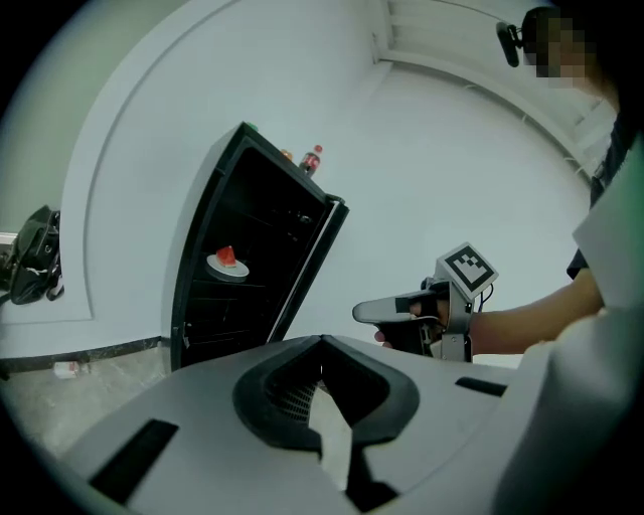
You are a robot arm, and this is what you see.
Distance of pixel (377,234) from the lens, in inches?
32.0in.
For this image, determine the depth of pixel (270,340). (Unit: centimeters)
60.0cm.
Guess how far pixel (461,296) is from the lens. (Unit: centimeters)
13.9cm.
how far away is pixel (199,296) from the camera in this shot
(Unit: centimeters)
56.7cm.
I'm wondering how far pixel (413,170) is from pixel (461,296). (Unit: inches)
35.4in.
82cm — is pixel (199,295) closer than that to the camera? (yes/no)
Yes.
